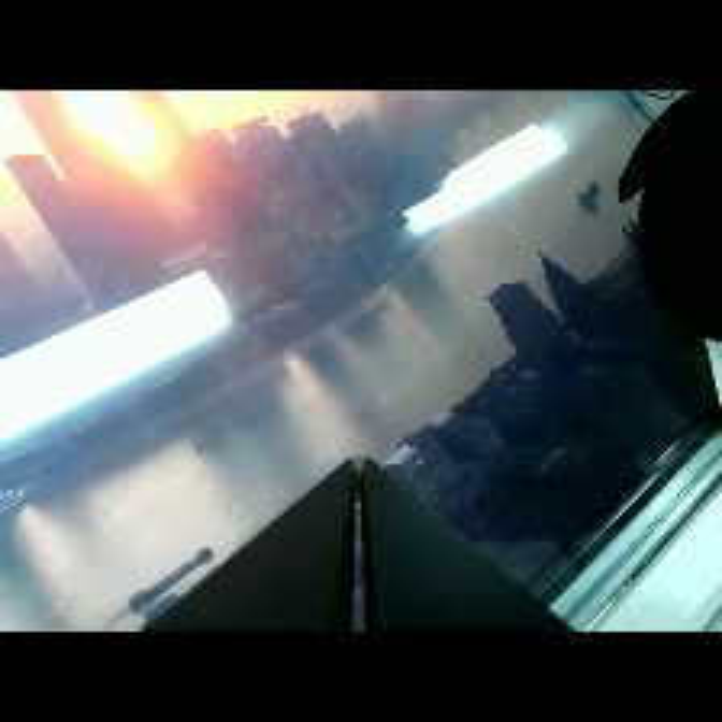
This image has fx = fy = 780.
What's the camera's distance to pixel [694, 604]? A rough figure will do.
About 766 mm from the camera.
Identify the one closer to the camera: pixel [459, 224] or pixel [101, 278].
Pixel [101, 278] is in front.
Find the depth of pixel [156, 436]. A rough figure will do.
Close to 606 mm.
Which is closer to where the photo was taken from, pixel [497, 456] or pixel [124, 327]?
It's pixel [124, 327].
Taking 600 mm as the threshold, is pixel [465, 165] beyond it from the camera? True or false?
True.
how far is pixel [465, 165] from pixel [694, 604] in real life
A rough figure will do.
Straight line: 515 mm.
